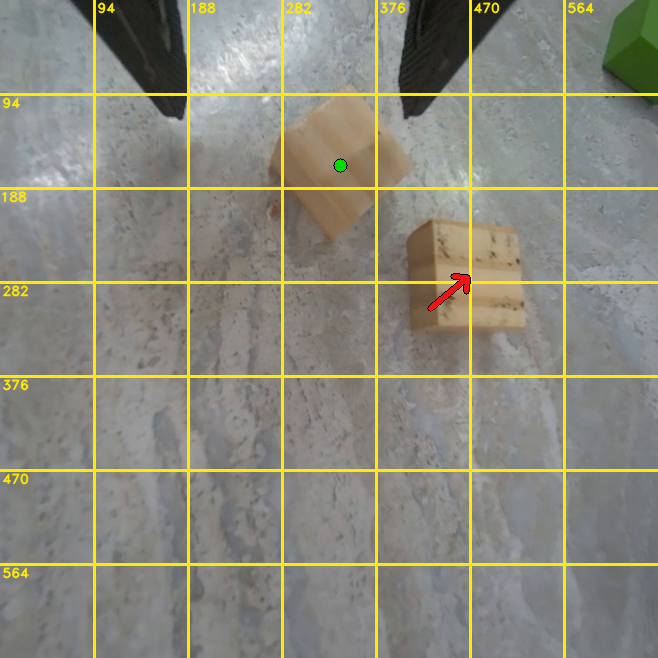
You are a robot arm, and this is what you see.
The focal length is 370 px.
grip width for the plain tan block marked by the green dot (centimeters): 3.3
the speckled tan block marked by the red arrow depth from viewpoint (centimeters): 10.9
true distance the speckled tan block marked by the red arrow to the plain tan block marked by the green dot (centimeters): 4.8
